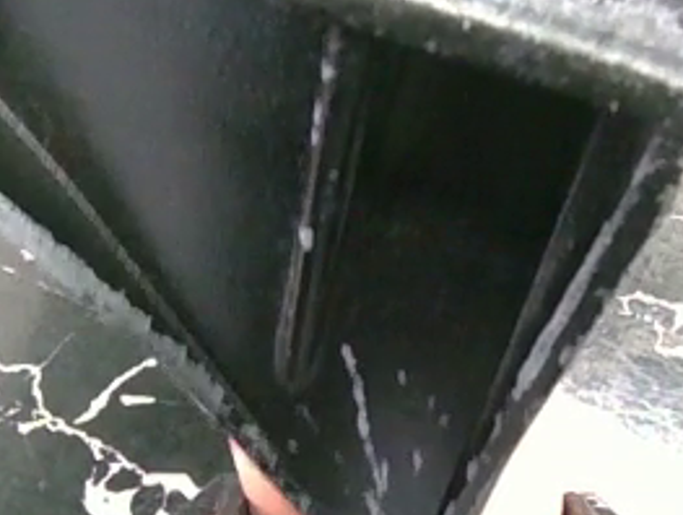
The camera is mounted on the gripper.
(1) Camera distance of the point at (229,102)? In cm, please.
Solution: roughly 8.4 centimetres
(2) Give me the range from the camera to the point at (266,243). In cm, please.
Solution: roughly 9.1 centimetres
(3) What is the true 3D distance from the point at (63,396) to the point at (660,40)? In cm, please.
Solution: roughly 30.8 centimetres
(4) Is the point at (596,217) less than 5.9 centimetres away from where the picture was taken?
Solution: no
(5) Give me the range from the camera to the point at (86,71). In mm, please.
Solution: roughly 86 millimetres
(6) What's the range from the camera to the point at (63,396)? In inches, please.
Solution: roughly 13.6 inches
